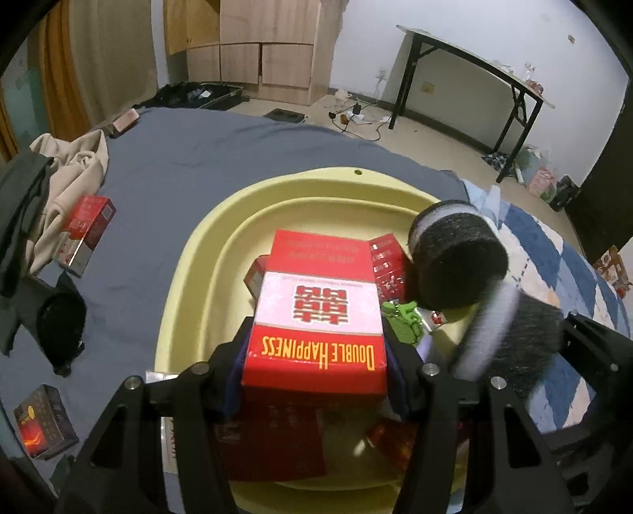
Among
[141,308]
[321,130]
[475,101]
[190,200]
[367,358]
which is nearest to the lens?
[367,358]

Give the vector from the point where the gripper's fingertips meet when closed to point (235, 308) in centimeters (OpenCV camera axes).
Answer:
(-5.5, 0.0, 3.6)

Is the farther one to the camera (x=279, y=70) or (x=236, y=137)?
(x=279, y=70)

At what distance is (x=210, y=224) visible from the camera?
166 mm

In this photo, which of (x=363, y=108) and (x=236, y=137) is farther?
(x=363, y=108)

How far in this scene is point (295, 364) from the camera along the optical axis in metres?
0.083

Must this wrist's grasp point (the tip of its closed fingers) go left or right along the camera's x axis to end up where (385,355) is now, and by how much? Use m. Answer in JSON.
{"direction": "right", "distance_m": 0.030}

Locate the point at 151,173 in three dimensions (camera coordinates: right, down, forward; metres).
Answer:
(-0.192, -0.104, 0.232)

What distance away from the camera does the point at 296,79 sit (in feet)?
4.112

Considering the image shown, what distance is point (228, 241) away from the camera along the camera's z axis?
0.171 metres

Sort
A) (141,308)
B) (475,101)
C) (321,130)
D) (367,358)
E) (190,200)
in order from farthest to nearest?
(475,101) → (321,130) → (190,200) → (141,308) → (367,358)

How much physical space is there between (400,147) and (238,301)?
4.426 ft

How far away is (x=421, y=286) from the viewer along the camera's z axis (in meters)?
0.146

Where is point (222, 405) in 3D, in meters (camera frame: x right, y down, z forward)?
(-0.028, 0.045, 0.063)

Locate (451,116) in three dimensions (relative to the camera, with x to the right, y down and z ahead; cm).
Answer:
(105.2, -108.5, 137.9)

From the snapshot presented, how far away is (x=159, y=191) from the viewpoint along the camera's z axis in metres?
0.219

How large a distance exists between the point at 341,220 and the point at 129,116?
0.399 meters

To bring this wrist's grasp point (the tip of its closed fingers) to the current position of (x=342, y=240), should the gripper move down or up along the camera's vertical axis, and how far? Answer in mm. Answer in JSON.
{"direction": "up", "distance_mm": 46}

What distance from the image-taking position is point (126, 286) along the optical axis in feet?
0.547

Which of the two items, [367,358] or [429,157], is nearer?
[367,358]

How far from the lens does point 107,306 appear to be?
0.506 ft

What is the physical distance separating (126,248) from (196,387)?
0.190 m

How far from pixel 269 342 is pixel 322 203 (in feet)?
0.453

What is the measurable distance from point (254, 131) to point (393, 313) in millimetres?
273

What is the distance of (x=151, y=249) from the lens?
18.7 cm

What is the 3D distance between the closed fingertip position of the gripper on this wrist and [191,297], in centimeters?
8.1

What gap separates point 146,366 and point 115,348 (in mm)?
35
